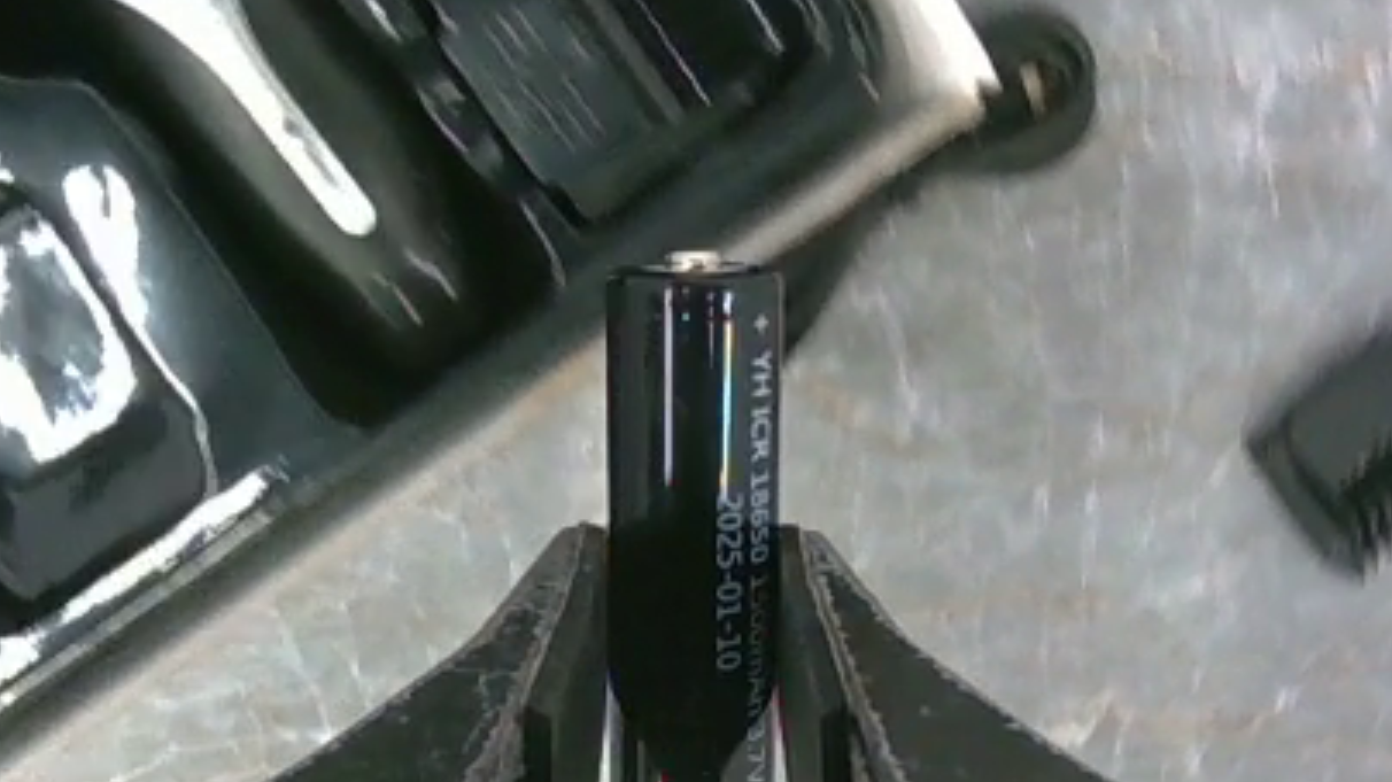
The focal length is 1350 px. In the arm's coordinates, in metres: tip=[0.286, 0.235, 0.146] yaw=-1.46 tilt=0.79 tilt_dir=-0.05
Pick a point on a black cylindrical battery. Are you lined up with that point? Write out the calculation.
Black cylindrical battery: pixel (690, 408)
Where the gripper would land if lowered vertically: (693, 559)
Gap right in the picture ≈ -0.002 m
Gap up in the picture ≈ 0.018 m
Picture right, in the arm's axes = (cos(yaw), sin(yaw)) = (cos(-1.46), sin(-1.46)) = (0.111, -0.994)
Picture up, in the arm's axes = (-sin(yaw), cos(yaw)) = (0.994, 0.111)
Move = gap right × picture right + gap up × picture up = -0.002 × (0.111, -0.994) + 0.018 × (0.994, 0.111) = (0.018, 0.004) m
Goal = tip + move = (0.286, 0.235) + (0.018, 0.004) = (0.304, 0.239) m
Distance to move = √(0.018² + 0.004²) = 0.018 m
Lined up (within 0.02 m)? 0.018 < 0.02, so yes
